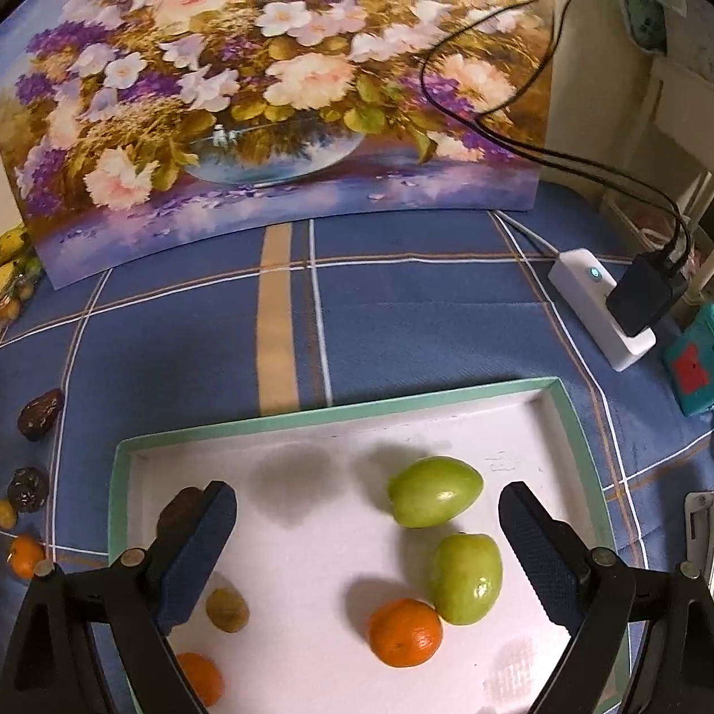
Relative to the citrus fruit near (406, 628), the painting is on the left in the image.
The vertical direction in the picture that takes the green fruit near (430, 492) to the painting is up.
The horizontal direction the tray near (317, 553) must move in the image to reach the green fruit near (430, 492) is right.
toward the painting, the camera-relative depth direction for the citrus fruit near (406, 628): farther
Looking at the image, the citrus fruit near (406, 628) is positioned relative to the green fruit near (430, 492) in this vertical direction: down.
